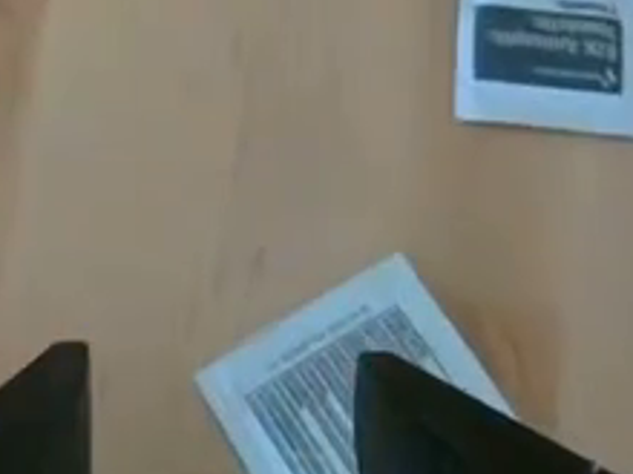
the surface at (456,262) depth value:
22.8 cm
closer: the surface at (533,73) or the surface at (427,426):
the surface at (427,426)
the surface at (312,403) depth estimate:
21.2 cm
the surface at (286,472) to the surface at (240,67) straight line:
9.7 cm
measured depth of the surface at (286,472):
20.8 cm
